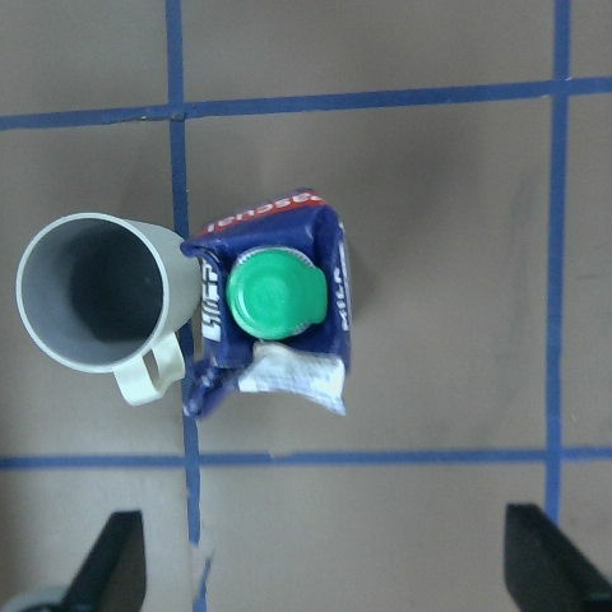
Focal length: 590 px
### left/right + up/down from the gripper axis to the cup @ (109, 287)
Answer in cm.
12.4 cm to the left, 4.4 cm up.

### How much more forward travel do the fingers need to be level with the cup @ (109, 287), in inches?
Roughly 9.4 in.

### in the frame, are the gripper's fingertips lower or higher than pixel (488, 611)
Higher.

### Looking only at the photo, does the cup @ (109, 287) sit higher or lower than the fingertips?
Higher.

